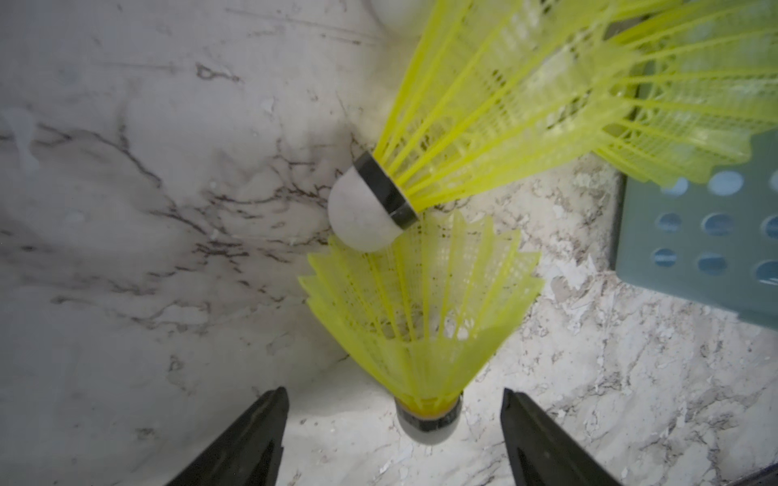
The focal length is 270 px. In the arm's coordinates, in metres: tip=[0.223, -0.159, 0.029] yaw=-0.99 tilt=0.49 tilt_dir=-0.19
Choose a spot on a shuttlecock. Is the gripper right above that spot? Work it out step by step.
Shuttlecock: pixel (422, 304)
Going straight down, the gripper lands at: (377, 373)
Offset right in the picture ≈ 0.019 m
Offset up in the picture ≈ 0.026 m
Picture right, in the arm's axes = (cos(yaw), sin(yaw)) = (cos(-0.99), sin(-0.99)) = (0.549, -0.836)
Picture up, in the arm's axes = (-sin(yaw), cos(yaw)) = (0.836, 0.549)
Move = offset right × picture right + offset up × picture up = 0.019 × (0.549, -0.836) + 0.026 × (0.836, 0.549) = (0.032, -0.002) m
New position = tip + move = (0.223, -0.159) + (0.032, -0.002) = (0.255, -0.161) m
Length of the move = √(0.032² + (-0.002)²) = 0.032 m
Lined up (within 0.02 m)? 0.032 ≥ 0.02, so no
